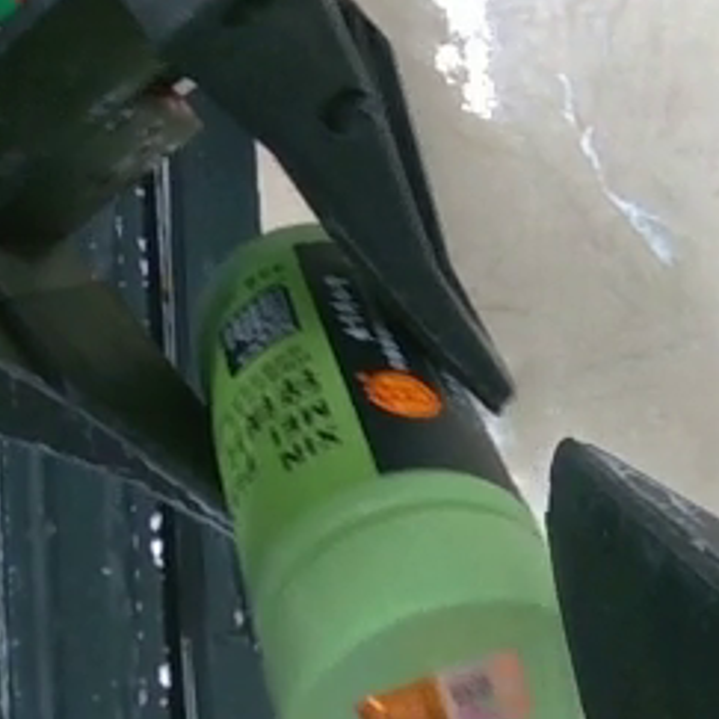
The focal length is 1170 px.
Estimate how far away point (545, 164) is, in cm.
33.8
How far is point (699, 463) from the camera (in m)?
0.32
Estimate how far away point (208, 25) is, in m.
0.14
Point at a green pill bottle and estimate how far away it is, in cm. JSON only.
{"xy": [395, 554], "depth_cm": 16.5}
